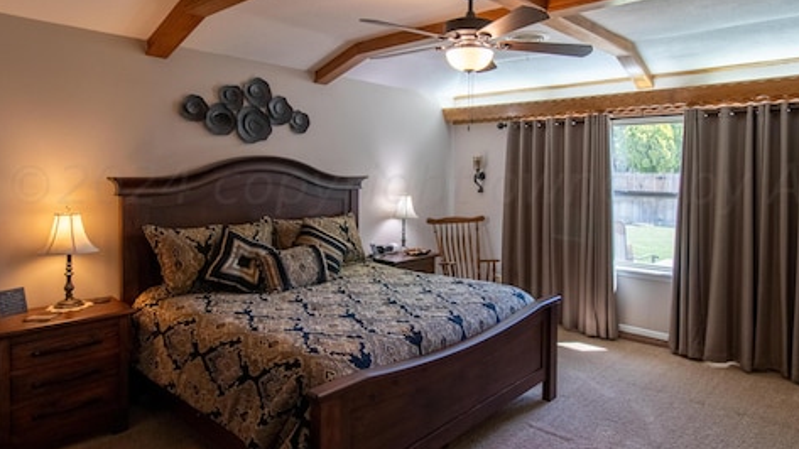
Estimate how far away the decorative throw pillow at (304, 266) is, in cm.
354.3
